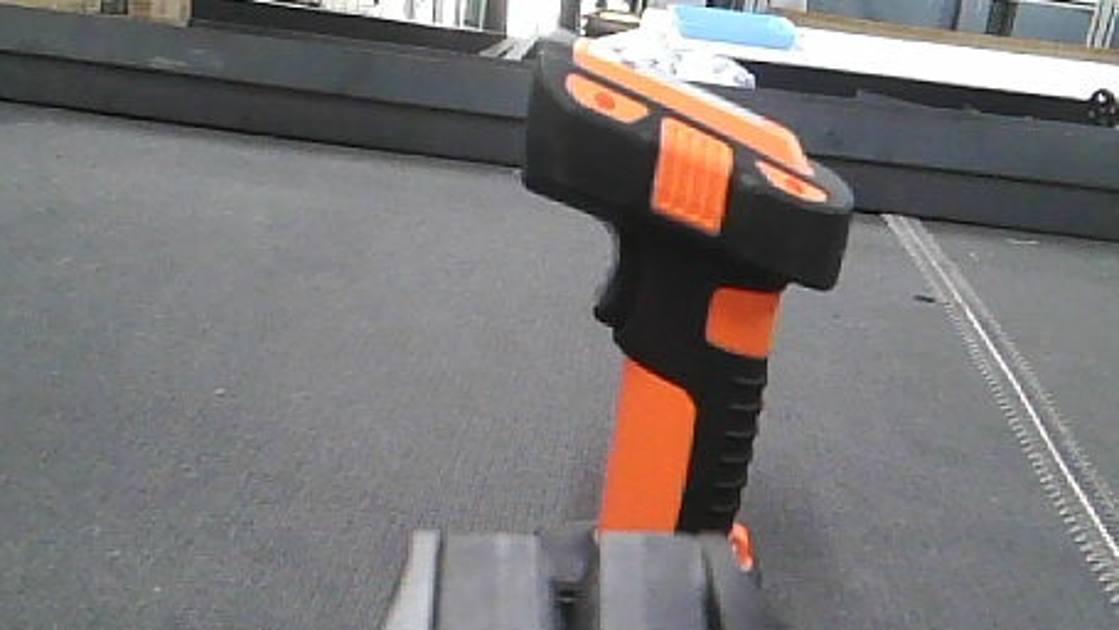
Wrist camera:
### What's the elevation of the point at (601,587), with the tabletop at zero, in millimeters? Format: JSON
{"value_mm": 175}

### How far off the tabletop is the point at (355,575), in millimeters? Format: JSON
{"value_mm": 0}

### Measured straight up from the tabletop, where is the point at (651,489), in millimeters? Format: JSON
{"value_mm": 56}

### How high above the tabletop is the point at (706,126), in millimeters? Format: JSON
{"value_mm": 171}

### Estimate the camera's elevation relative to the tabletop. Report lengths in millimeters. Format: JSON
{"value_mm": 234}

